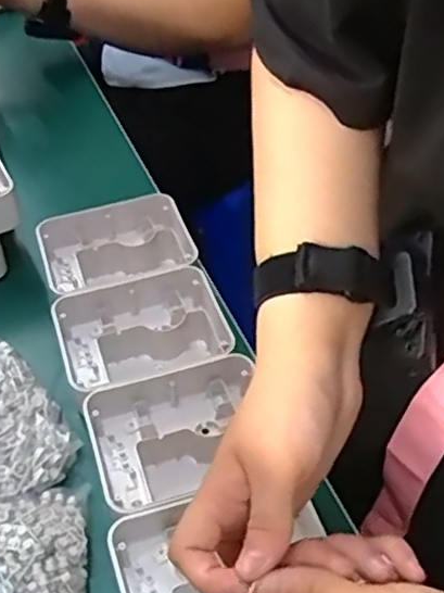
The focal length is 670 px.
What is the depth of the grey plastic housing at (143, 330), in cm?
53.4
